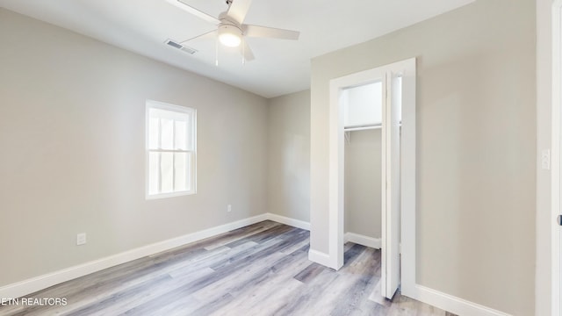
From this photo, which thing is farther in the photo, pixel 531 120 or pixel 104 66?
pixel 104 66

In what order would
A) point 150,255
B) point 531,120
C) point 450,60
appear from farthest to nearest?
point 150,255 > point 450,60 > point 531,120

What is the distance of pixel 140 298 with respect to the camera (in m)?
2.07

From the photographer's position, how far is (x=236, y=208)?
4195 mm

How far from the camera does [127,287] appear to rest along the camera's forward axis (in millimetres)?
2244

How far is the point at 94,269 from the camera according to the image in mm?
2516

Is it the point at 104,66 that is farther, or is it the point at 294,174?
the point at 294,174

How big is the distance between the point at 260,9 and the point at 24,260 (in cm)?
329

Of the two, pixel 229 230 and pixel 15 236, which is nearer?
pixel 15 236

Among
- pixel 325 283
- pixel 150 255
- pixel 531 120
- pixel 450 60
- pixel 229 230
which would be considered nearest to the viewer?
pixel 531 120

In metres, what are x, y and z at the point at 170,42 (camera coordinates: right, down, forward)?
(-1.31, -1.37, 2.57)

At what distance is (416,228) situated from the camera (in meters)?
2.10

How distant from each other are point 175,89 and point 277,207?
2.97 metres

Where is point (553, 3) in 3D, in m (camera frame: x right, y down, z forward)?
(1.68, -0.95, 1.33)

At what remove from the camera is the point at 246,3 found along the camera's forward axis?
145 cm

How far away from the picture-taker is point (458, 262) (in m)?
1.90

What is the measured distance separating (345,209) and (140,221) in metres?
3.02

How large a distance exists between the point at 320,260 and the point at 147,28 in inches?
132

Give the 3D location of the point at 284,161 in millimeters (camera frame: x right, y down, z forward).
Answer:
(65, 84, 4598)

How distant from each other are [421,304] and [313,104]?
242 cm

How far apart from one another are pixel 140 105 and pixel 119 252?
6.25ft

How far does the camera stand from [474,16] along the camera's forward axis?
1.86 metres

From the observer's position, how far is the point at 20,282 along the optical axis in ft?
6.78
